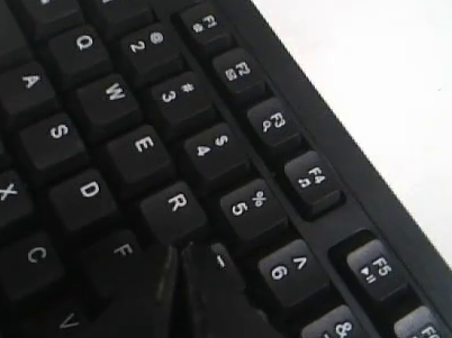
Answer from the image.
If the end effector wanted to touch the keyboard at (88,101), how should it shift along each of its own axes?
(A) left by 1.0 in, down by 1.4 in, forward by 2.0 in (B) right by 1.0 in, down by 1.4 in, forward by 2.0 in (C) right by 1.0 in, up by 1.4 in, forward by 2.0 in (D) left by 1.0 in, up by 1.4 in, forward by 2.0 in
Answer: (D) left by 1.0 in, up by 1.4 in, forward by 2.0 in
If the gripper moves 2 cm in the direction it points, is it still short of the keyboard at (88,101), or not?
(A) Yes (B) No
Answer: (A) Yes
